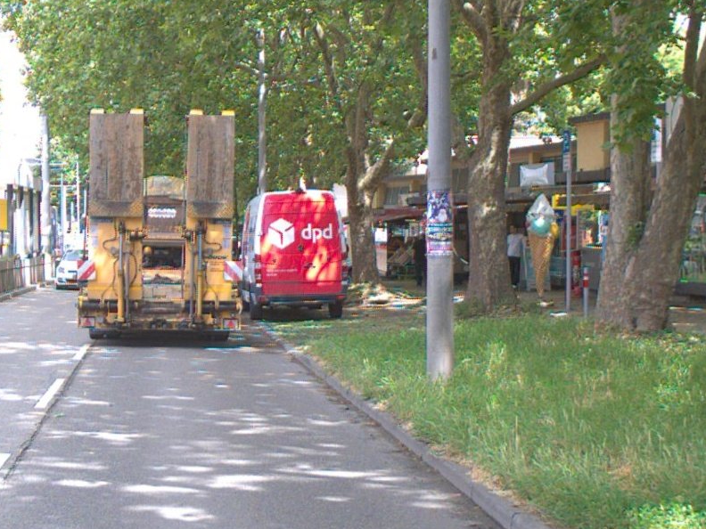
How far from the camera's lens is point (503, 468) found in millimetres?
8962

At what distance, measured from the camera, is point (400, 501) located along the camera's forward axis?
29.8ft

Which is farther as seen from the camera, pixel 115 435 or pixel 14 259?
pixel 14 259

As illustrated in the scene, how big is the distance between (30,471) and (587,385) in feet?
17.4

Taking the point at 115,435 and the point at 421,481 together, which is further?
the point at 115,435

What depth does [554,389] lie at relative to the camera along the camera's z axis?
474 inches

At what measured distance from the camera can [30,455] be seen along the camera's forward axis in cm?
1047

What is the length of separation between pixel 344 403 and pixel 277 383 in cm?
206

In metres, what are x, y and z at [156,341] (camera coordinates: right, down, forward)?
(-3.22, 1.21, 23.43)

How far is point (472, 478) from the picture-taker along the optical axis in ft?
30.9

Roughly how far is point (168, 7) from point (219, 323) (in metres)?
8.88

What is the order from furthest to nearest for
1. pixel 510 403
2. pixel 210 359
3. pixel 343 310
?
pixel 343 310 → pixel 210 359 → pixel 510 403

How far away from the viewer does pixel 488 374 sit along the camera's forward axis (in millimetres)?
13909

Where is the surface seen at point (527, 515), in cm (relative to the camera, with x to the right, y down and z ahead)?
(96, 132, 816)

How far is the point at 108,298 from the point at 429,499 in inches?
515

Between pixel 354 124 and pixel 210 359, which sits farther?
pixel 354 124

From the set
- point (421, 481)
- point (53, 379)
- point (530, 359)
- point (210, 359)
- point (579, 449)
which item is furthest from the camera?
point (210, 359)

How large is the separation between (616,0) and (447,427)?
8.10m

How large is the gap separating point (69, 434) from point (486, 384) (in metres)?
3.68

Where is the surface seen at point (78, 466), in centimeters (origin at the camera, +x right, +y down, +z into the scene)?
(-194, 137, 1008)

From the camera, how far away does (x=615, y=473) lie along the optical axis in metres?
8.49

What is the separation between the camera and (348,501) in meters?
9.03

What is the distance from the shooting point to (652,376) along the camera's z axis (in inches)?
497
